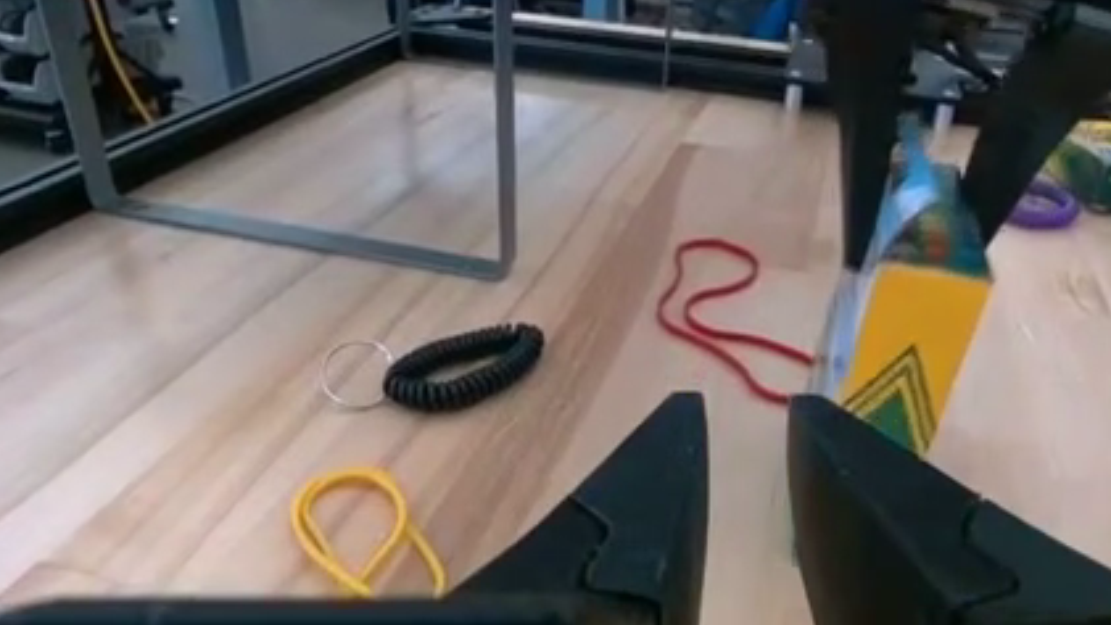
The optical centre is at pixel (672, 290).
Along the camera axes (x right, y forward, z up), how far is the black coil from the camera in each direction? Give signed values in millimetres. -61, 324, -21
